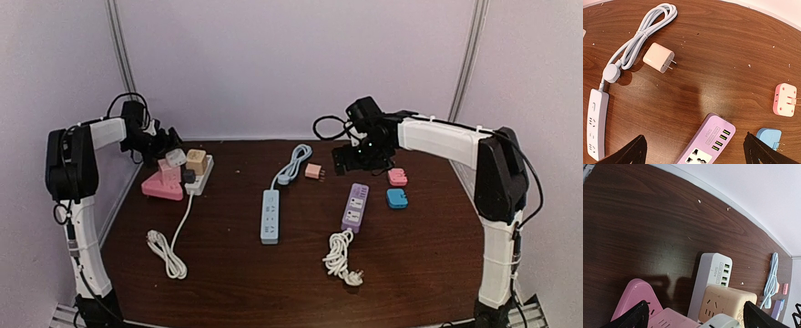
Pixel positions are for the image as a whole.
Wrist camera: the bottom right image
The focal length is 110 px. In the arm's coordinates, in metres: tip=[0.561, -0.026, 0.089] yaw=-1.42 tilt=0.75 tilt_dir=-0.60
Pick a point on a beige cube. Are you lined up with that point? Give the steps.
Beige cube: at (726, 304)
Going straight down, the gripper lands at: (696, 308)
Error right in the image ≈ 0.044 m
Error up in the image ≈ -0.007 m (measured parallel to the ground, though from here the point appears above the landing spot)
Image right, in the arm's axes = (cos(yaw), sin(yaw)) = (cos(-1.42), sin(-1.42)) = (0.150, -0.989)
Image up, in the arm's axes = (-sin(yaw), cos(yaw)) = (0.989, 0.150)
Move = error right × image right + error up × image up = 0.044 × (0.150, -0.989) + (-0.007) × (0.989, 0.150) = (0.000, -0.045) m
Target = tip + move = (0.561, -0.026) + (0.000, -0.045) = (0.561, -0.071) m
Length of the move = √(0.000² + (-0.045)²) = 0.045 m
Lined up (within 0.02 m)? 0.045 ≥ 0.02, so no
